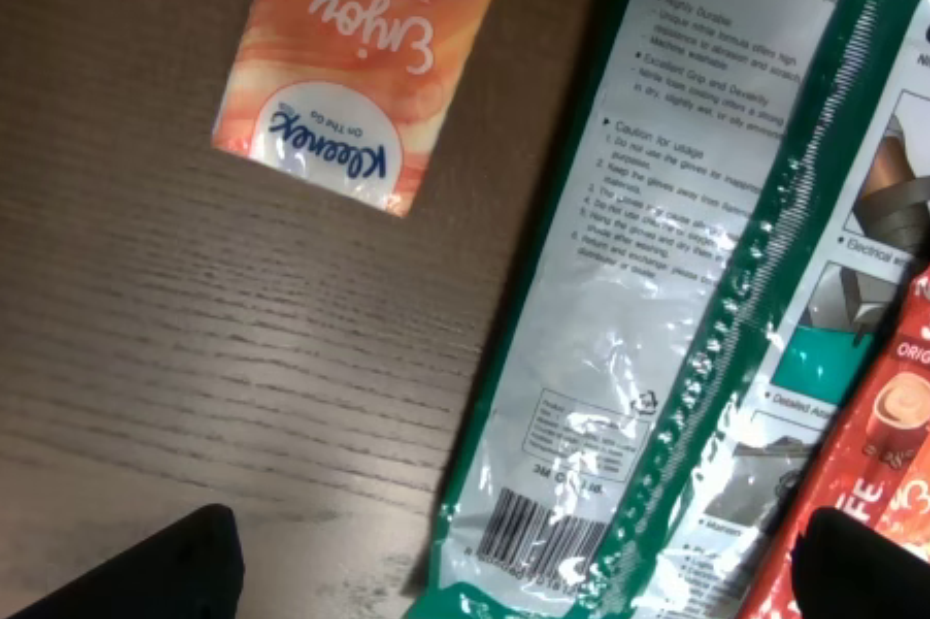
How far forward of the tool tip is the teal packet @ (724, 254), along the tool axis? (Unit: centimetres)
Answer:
10.3 centimetres
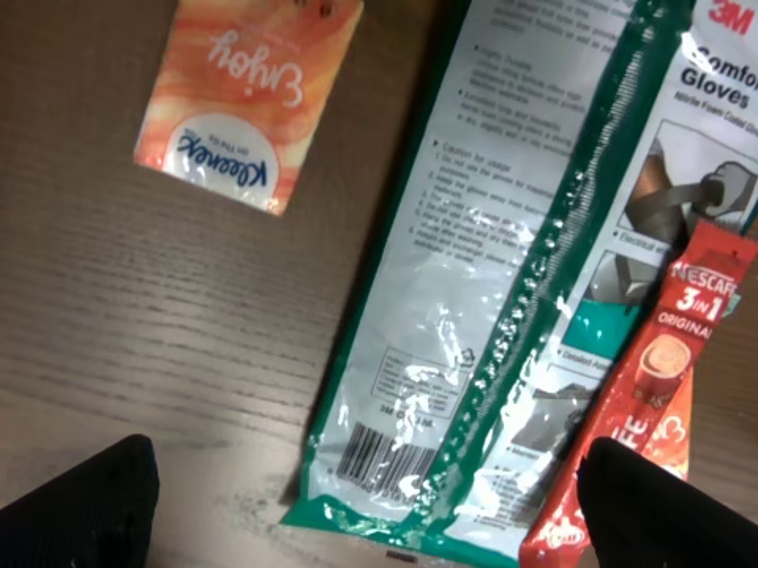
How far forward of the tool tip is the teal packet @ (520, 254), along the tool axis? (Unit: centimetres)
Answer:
10.3 centimetres
